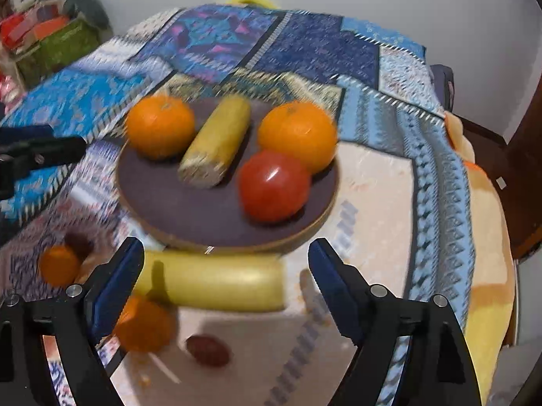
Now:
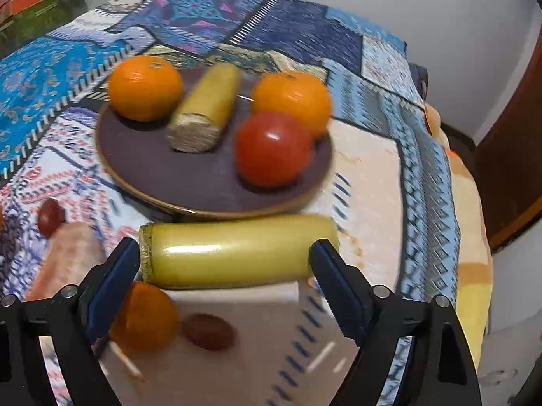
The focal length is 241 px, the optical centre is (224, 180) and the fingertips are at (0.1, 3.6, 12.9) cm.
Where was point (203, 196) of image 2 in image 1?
[209, 231]
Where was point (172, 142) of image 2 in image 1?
[183, 179]
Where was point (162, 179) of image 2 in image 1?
[175, 213]
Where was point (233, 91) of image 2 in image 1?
[242, 124]
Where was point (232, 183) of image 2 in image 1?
[237, 218]
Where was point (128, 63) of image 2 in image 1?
[142, 104]
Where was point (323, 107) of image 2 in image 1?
[327, 137]
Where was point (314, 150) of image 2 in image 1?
[316, 183]
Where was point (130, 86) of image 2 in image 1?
[143, 128]
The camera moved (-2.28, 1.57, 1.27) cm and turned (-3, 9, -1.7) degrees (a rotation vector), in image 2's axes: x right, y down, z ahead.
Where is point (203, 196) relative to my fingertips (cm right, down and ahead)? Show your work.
Match in image 1: (209, 231)
Lens distortion: small
Corrected for the turn = (209, 231) rotated by (3, -9, 1.7) degrees = (169, 218)
Shift in x = 169 - 203 = -34 px
Pixels from centre = 169 - 224 = -55 px
Depth = (focal length * move right - pixels from centre * move ahead) / shift = (241 * (-2.28) - (-55) * 1.27) / (-34) = (-549.48 - (-69.85)) / (-34) = -479.63 / (-34) = 14.1 cm
Right of the camera = (x - centre x) * depth / focal length = (203 - 224) * 14.1 / 241 = -1.2 cm
Down from the camera = (y - centre y) * depth / focal length = (196 - 180) * 14.1 / 241 = 0.9 cm
Offset = (right, down, depth) - fingertips = (-1.2, 0.9, 14.1) - (0.1, 3.6, 12.9) = (-1.3, -2.7, 1.2) cm
Would the fingertips close on that exact spot? no
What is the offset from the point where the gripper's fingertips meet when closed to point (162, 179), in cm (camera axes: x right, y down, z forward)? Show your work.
Match in image 1: (175, 213)
Lens distortion: small
Corrected for the turn = (175, 213) rotated by (3, -9, 1.7) degrees = (134, 199)
Shift in x = 134 - 162 = -28 px
Pixels from centre = 134 - 224 = -90 px
Depth = (focal length * move right - pixels from centre * move ahead) / shift = (241 * (-2.28) - (-90) * 1.27) / (-28) = (-549.48 - (-114.3)) / (-28) = -435.18 / (-28) = 15.5 cm
Right of the camera = (x - centre x) * depth / focal length = (162 - 224) * 15.5 / 241 = -4.0 cm
Down from the camera = (y - centre y) * depth / focal length = (179 - 180) * 15.5 / 241 = -0.1 cm
Offset = (right, down, depth) - fingertips = (-4.0, -0.1, 15.5) - (0.1, 3.6, 12.9) = (-4.1, -3.7, 2.6) cm
Would the fingertips close on that exact spot? no
